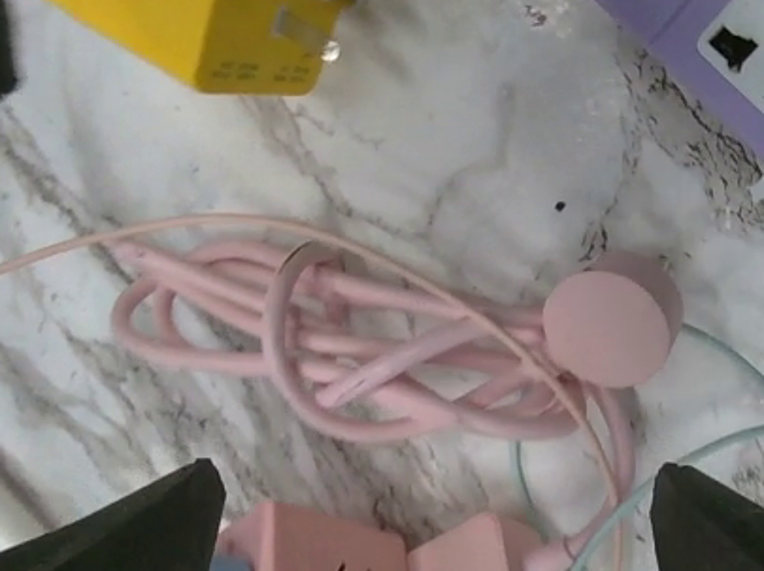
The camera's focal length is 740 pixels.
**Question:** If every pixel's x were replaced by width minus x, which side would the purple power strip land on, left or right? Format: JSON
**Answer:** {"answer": "left"}

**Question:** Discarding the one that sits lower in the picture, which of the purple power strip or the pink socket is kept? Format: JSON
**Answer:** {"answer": "the purple power strip"}

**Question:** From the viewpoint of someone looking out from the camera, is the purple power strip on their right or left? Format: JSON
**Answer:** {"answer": "right"}

